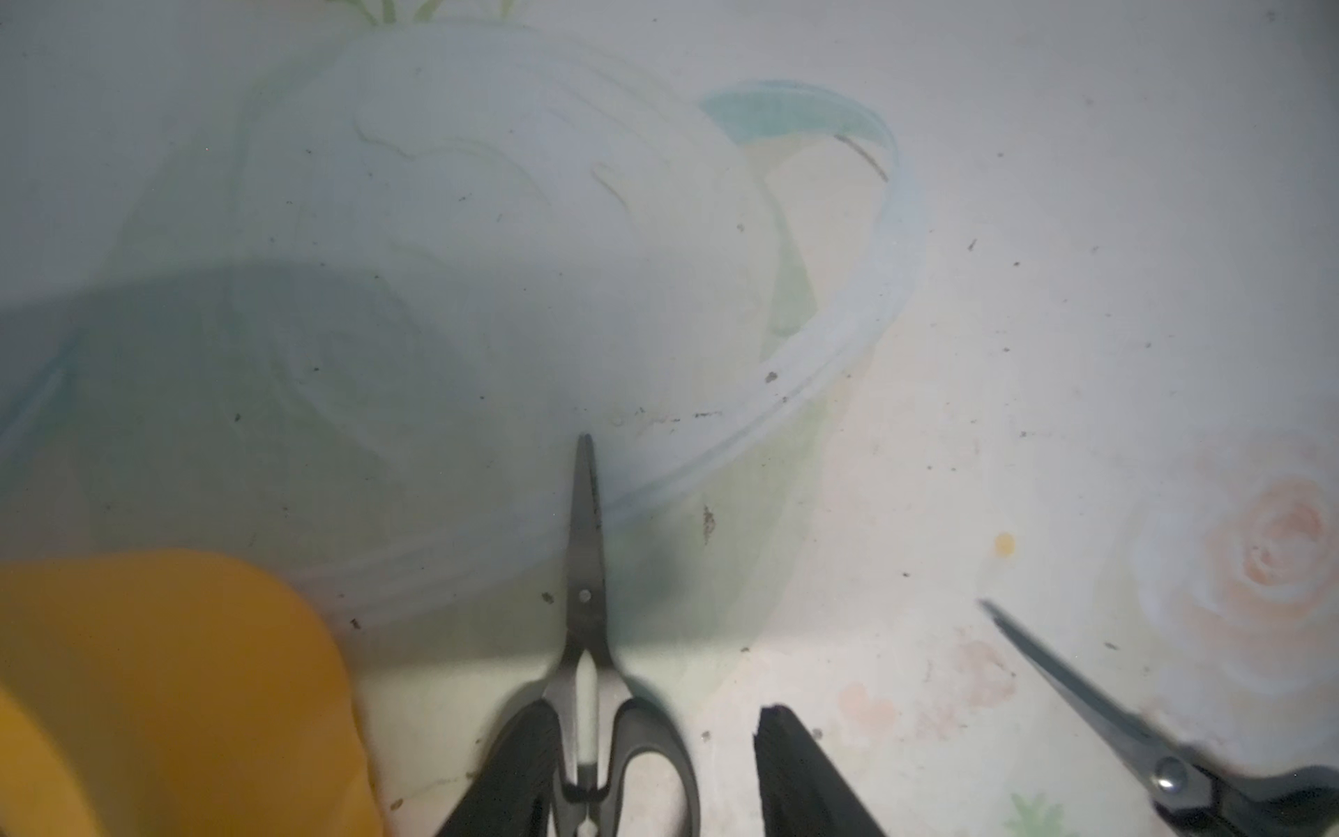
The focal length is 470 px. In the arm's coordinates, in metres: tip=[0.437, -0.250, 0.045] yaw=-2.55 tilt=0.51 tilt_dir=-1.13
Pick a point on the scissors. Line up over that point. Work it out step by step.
Scissors: pixel (1206, 800)
Spot straight below the gripper: (648, 645)
Error right in the image ≈ 0.162 m
Error up in the image ≈ -0.045 m
Image right, in the arm's axes = (cos(yaw), sin(yaw)) = (cos(-2.55), sin(-2.55)) = (-0.830, -0.558)
Image up, in the arm's axes = (-sin(yaw), cos(yaw)) = (0.558, -0.830)
Move = error right * image right + error up * image up = 0.162 * (-0.830, -0.558) + (-0.045) * (0.558, -0.830) = (-0.160, -0.053) m
Target = tip + move = (0.437, -0.250) + (-0.160, -0.053) = (0.277, -0.303) m
Length of the move = sqrt((-0.160)^2 + (-0.053)^2) = 0.169 m
Lined up before the move (within 0.02 m)? 0.169 >= 0.02, so no
